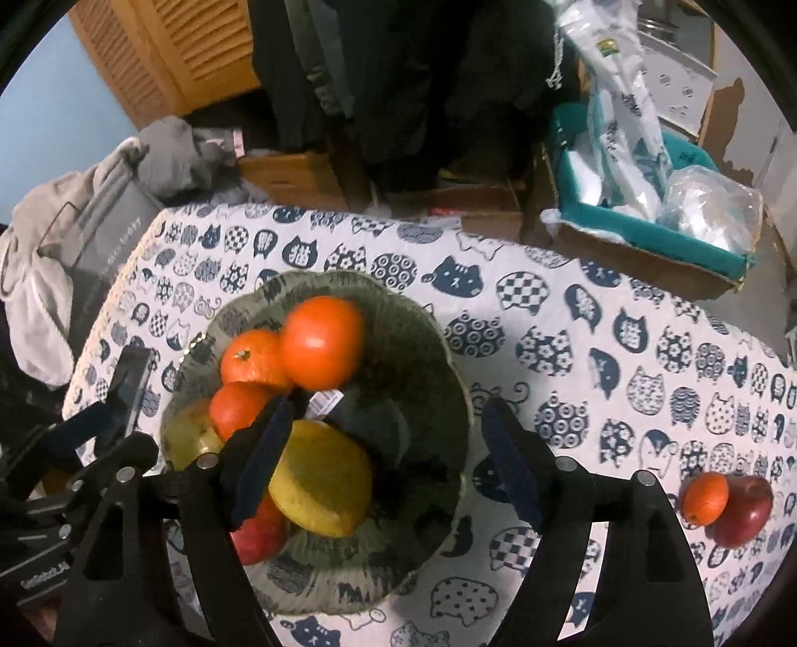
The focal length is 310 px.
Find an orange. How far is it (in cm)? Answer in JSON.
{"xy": [322, 333], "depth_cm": 18.2}
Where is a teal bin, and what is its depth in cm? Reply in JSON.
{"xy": [568, 122], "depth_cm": 34.2}
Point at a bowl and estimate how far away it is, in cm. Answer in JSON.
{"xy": [405, 405], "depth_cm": 21.0}
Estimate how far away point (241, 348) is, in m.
0.207
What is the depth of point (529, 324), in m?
0.197
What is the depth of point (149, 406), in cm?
26.5
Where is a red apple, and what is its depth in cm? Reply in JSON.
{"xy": [261, 535], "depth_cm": 13.8}
